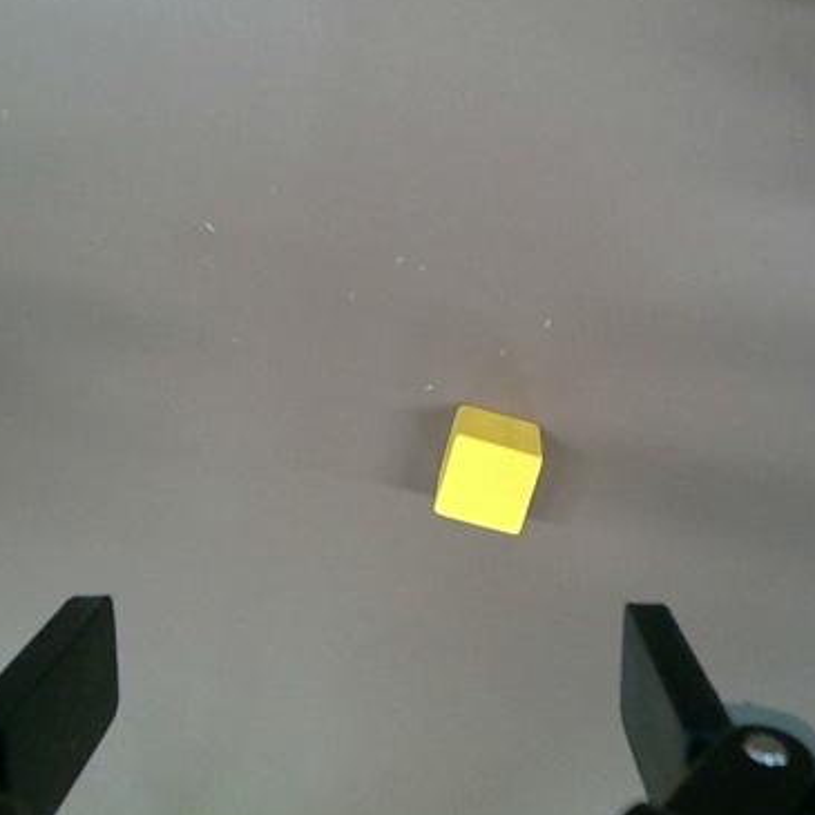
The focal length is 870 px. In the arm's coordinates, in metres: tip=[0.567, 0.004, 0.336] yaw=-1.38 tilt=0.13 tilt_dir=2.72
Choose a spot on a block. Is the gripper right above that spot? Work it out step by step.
Block: at (487, 472)
Spot straight below the gripper: (454, 281)
Offset right in the image ≈ 0.020 m
Offset up in the image ≈ -0.096 m
Image right, in the arm's axes = (cos(yaw), sin(yaw)) = (cos(-1.38), sin(-1.38)) = (0.190, -0.982)
Image up, in the arm's axes = (-sin(yaw), cos(yaw)) = (0.982, 0.190)
Move = offset right × image right + offset up × image up = 0.020 × (0.190, -0.982) + (-0.096) × (0.982, 0.190) = (-0.090, -0.038) m
New position = tip + move = (0.567, 0.004) + (-0.090, -0.038) = (0.477, -0.034) m
Length of the move = √((-0.090)² + (-0.038)²) = 0.098 m
Lined up (within 0.02 m)? 0.098 ≥ 0.02, so no
